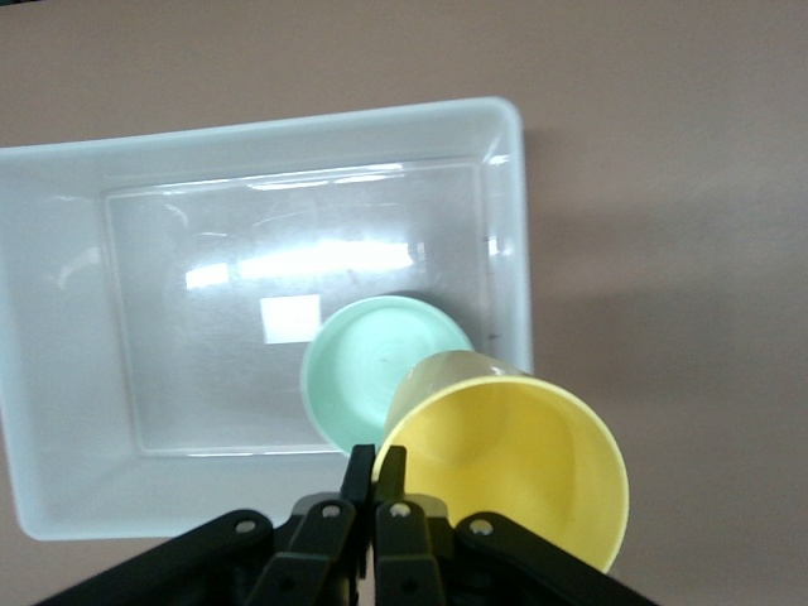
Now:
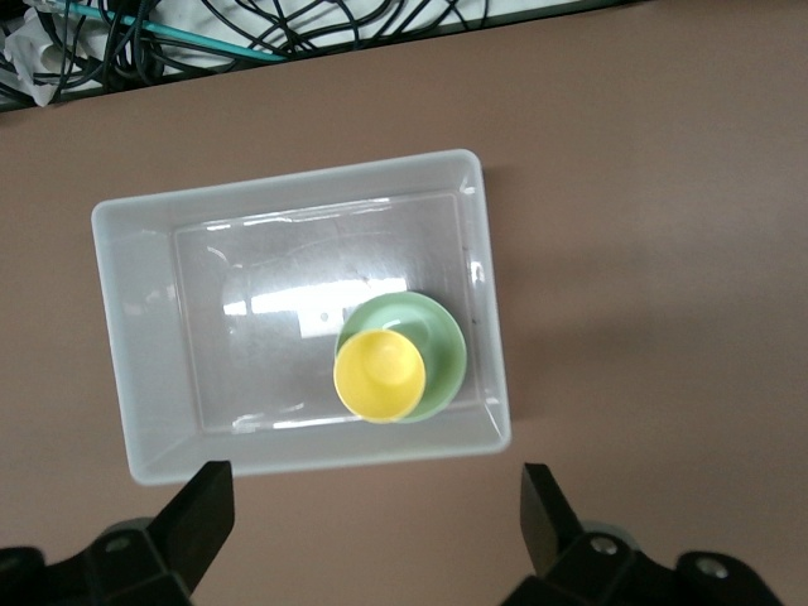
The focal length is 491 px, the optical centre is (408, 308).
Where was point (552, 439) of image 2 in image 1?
hidden
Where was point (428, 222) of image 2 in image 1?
[438, 201]
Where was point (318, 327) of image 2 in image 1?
[288, 332]
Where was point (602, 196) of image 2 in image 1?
[677, 176]
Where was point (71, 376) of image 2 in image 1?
out of view
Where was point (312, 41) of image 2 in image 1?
out of view
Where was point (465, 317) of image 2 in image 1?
[480, 329]
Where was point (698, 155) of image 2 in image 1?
out of view
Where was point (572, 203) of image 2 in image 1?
[635, 184]
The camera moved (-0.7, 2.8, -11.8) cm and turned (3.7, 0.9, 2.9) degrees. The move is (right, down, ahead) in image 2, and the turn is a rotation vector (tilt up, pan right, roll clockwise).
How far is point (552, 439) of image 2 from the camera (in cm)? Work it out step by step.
Match in image 1: hidden, so can't triangulate
Depth: about 48.7 cm
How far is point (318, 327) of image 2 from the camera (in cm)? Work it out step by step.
Match in image 1: (288, 332)
Lens distortion: small
With the camera's turn undone = (288, 332) rotated by (-3.7, -0.9, -2.9) degrees = (281, 370)
Shift in y = 370 - 327 = 43 px
Pixels from centre = 370 - 308 = 62 px
Depth = (focal length * move down - pixels from centre * move ahead) / shift = (491 * 2.8 - 62 * (-11.8)) / 43 = (1374.8 - (-731.6)) / 43 = 2106.4 / 43 = 49.0 cm
